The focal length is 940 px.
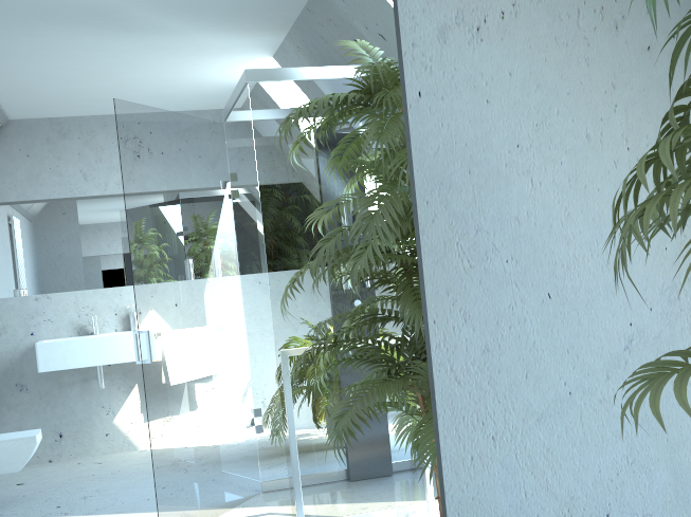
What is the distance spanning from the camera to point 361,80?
6.62 feet

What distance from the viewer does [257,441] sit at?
1938 mm

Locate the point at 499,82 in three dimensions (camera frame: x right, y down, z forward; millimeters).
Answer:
(340, -386, 2072)

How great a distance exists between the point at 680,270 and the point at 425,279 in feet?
2.05

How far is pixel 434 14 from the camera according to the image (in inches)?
80.4

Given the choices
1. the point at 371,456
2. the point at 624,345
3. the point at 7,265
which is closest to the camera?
the point at 7,265

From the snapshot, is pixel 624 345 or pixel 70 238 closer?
pixel 70 238

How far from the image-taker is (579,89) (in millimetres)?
2115

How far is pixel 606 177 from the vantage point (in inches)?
83.6

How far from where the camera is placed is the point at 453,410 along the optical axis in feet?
6.63

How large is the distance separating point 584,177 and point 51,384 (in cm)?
123

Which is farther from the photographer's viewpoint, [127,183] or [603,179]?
[603,179]

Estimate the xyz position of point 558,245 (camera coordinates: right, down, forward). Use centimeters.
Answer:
(48, -3, 209)

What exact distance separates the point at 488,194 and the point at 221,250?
59 cm

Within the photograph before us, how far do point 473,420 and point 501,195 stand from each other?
0.50m

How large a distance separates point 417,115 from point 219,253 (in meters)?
0.52

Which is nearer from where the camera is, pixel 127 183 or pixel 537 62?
pixel 127 183

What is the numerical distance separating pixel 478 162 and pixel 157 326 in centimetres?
77

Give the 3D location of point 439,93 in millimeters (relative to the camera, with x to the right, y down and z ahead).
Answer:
(204, -356, 2039)

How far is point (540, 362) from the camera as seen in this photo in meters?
2.07

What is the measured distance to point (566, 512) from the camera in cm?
207

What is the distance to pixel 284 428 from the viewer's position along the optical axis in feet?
6.40

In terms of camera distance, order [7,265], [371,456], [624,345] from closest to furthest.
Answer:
[7,265] → [371,456] → [624,345]
